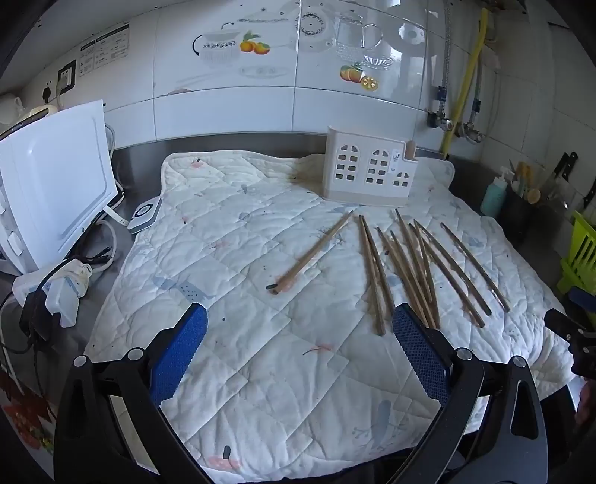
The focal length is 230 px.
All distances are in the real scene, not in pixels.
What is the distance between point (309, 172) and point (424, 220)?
10.92 inches

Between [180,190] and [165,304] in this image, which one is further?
[180,190]

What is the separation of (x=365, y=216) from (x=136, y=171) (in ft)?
1.801

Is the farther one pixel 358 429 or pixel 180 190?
pixel 180 190

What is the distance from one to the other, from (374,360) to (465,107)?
2.310 ft

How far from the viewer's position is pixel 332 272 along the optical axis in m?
0.288

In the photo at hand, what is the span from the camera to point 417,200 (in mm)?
505

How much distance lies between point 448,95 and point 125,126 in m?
0.868

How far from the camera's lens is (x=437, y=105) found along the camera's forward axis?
0.475 metres

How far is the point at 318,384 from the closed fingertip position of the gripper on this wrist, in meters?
0.100

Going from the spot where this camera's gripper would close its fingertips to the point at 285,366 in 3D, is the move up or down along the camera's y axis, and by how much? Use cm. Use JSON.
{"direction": "down", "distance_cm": 7.8}

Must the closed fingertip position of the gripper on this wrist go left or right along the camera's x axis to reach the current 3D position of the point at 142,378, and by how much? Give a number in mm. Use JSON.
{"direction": "left", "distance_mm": 51}

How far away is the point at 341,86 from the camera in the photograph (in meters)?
0.438

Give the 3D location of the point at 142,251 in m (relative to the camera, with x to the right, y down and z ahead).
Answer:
(-0.236, 0.017, 0.284)

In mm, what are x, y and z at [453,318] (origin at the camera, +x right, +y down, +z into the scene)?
(192, 97, 229)

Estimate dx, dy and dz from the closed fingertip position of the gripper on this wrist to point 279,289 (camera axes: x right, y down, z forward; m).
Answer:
(-0.023, 0.021, 0.125)

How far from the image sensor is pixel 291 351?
196 mm

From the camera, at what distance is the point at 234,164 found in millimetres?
476

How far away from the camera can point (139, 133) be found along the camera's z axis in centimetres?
41.3

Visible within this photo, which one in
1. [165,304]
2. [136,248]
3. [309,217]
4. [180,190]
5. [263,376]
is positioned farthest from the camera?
[180,190]

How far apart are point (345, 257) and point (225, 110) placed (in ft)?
1.338

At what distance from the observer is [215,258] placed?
290mm

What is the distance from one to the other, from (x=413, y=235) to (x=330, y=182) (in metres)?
0.186

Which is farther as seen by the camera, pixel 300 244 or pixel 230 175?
pixel 230 175

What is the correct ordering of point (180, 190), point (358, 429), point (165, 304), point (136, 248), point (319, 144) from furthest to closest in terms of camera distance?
point (319, 144) → point (180, 190) → point (136, 248) → point (165, 304) → point (358, 429)

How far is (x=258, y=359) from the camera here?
0.186m

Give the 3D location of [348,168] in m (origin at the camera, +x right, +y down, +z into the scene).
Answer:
(0.091, -0.137, 0.413)
